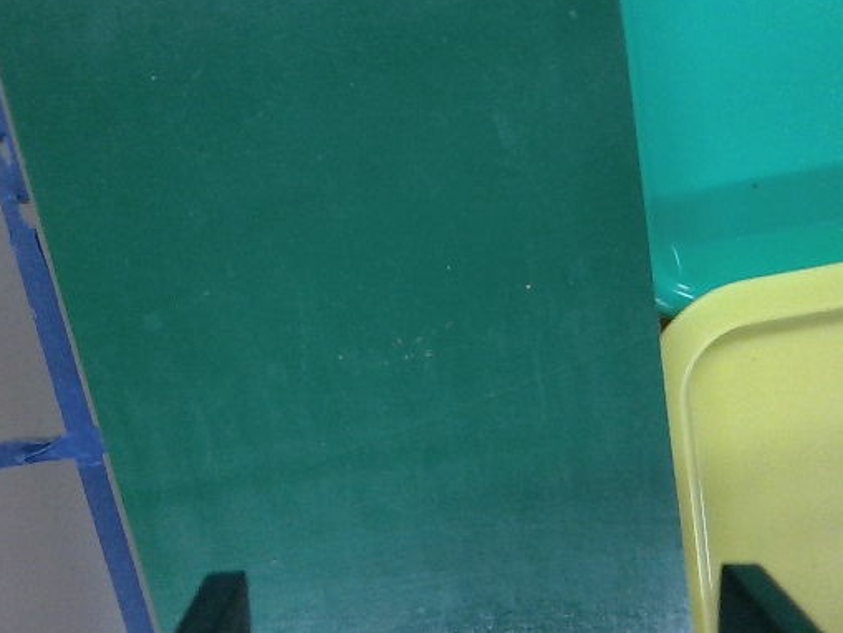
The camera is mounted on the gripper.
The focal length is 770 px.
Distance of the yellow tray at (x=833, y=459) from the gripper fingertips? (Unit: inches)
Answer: ~7.4 inches.
